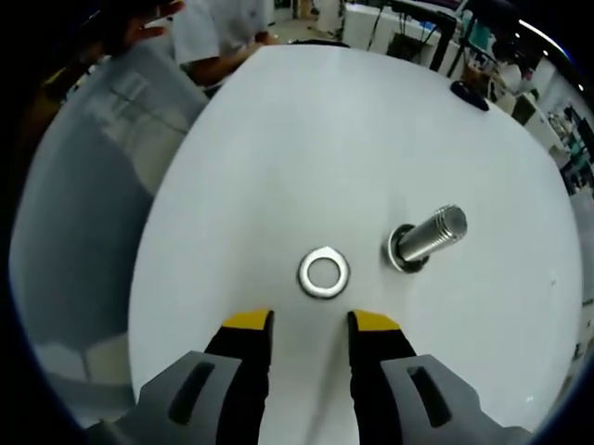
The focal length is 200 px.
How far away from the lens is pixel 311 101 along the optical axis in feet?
0.658

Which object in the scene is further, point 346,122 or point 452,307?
point 346,122

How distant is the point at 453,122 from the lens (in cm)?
19.6

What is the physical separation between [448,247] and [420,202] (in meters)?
0.047

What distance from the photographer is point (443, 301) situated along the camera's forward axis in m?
0.118

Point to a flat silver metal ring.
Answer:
[323,273]

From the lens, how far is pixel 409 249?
0.352ft

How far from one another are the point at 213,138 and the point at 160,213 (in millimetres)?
98

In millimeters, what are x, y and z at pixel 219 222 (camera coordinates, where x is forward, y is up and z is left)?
(147, 2, 67)

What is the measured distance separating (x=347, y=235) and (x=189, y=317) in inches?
5.35

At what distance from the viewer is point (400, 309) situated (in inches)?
4.71

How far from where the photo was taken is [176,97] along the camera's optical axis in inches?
7.20

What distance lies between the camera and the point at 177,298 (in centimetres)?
12.5

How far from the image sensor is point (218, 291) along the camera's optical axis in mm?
128

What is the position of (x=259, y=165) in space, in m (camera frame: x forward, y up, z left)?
(0.166, 0.054, 0.039)

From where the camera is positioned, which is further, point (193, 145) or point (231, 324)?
point (193, 145)

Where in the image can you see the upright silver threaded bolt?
[428,238]

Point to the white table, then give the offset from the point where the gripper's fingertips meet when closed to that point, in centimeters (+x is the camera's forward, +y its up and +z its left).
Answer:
(277, 139), offset (5.2, 14.6, 2.9)

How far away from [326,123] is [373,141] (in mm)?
52
